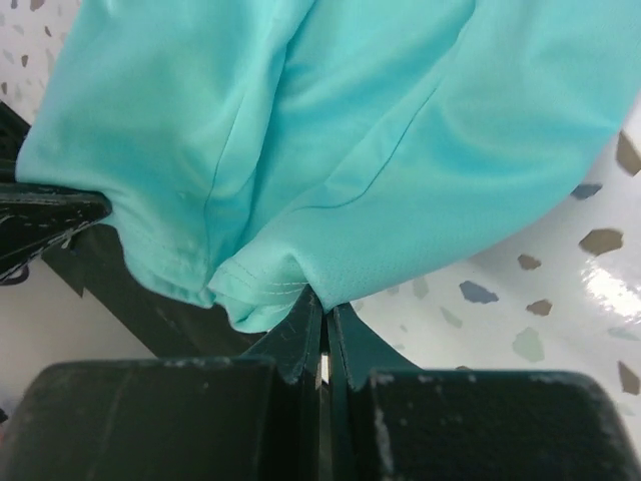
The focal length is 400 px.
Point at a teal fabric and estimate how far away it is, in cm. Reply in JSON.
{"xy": [276, 145], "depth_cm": 21.8}
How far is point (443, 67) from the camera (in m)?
0.165
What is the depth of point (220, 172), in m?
0.202
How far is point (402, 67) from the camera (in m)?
0.181
